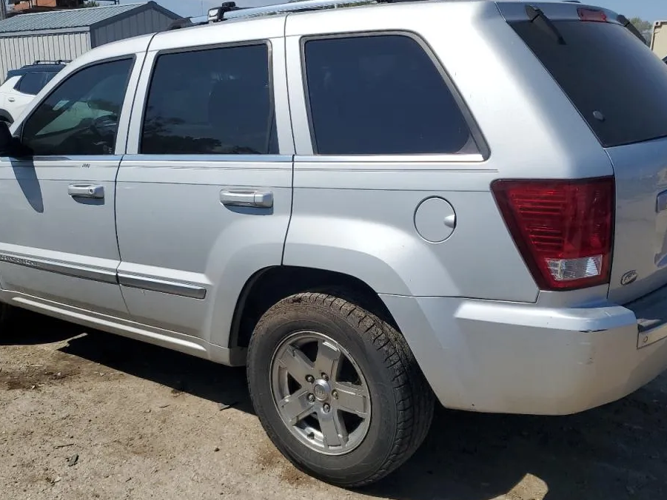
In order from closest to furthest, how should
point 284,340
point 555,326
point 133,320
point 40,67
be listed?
point 555,326
point 284,340
point 133,320
point 40,67

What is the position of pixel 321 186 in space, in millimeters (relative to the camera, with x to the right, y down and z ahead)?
(-49, -252, 2886)

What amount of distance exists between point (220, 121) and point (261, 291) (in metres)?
0.80

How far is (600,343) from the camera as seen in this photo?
97.3 inches

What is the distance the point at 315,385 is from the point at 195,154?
1.19 metres

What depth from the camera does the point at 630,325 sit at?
8.32 feet

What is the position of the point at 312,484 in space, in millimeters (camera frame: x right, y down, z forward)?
(-95, 1029, 3166)

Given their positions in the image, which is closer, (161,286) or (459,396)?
(459,396)

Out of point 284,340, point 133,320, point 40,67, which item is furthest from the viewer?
point 40,67

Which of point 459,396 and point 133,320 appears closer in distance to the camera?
point 459,396

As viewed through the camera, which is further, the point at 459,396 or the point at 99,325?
the point at 99,325

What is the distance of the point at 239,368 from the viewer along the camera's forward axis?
444 cm

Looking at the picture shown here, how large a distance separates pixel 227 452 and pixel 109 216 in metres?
1.31

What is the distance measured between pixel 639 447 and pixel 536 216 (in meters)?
1.65

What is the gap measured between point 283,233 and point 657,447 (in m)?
2.05

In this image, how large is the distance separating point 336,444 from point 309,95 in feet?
4.82

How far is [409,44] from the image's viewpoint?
280 cm

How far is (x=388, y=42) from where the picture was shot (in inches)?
113

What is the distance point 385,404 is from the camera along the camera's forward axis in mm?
2828

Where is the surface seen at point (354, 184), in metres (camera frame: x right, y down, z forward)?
(0.08, -0.25, 2.80)

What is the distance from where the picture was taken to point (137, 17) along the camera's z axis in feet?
74.6

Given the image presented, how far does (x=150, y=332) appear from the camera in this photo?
3.69 metres

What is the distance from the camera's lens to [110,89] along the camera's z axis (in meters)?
3.79
